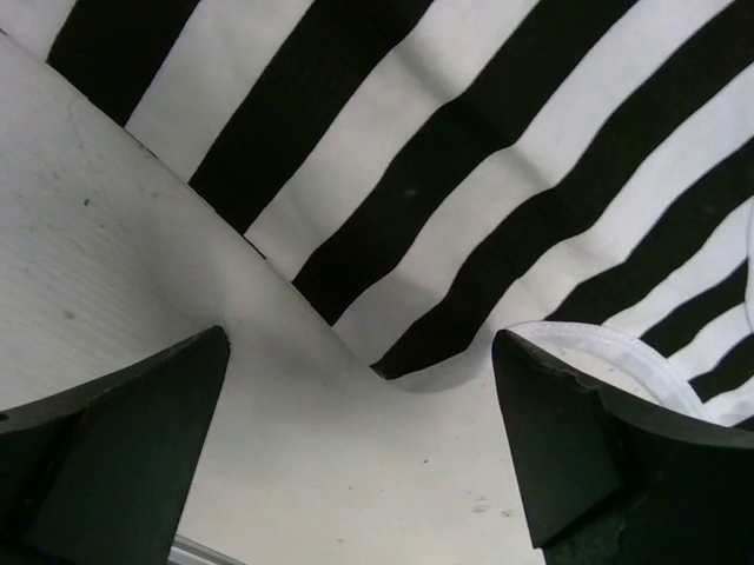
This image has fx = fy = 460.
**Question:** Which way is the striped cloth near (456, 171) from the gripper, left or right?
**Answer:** right

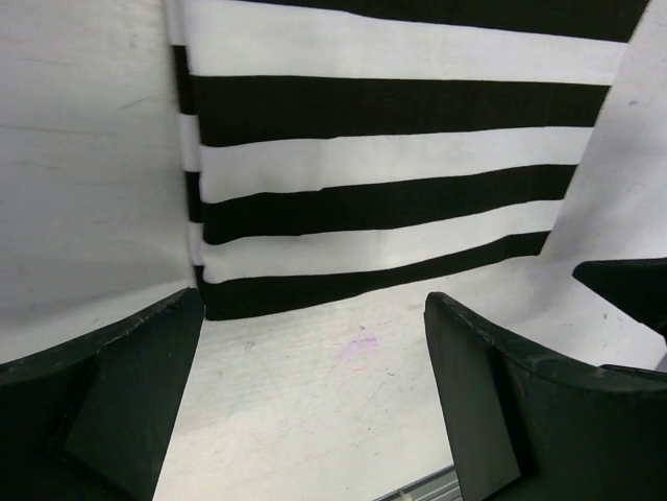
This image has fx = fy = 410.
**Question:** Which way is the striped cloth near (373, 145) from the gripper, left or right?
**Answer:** right

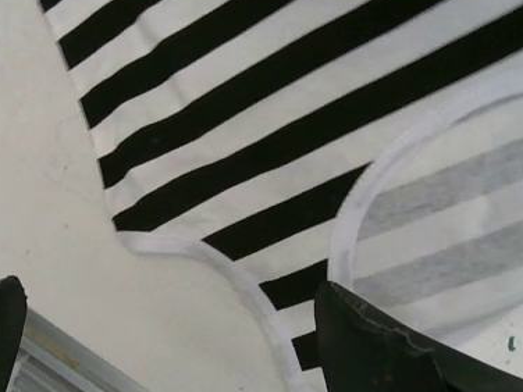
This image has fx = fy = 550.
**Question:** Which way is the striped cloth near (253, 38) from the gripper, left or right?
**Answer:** right

